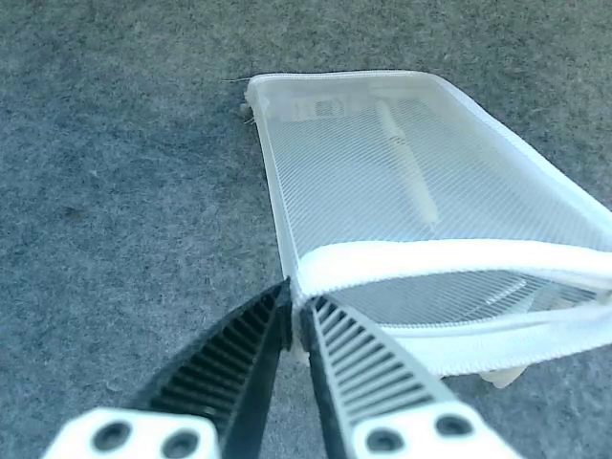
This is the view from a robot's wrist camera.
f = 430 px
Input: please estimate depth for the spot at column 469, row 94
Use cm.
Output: roughly 29.8 centimetres
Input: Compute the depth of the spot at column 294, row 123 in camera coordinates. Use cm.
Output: roughly 27.2 centimetres
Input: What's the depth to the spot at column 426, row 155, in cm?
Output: roughly 25.0 centimetres
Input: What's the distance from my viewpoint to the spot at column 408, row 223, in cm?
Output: roughly 21.8 centimetres
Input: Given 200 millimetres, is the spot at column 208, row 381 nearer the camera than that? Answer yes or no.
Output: yes
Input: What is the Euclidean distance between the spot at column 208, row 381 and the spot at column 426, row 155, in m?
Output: roughly 0.196 metres
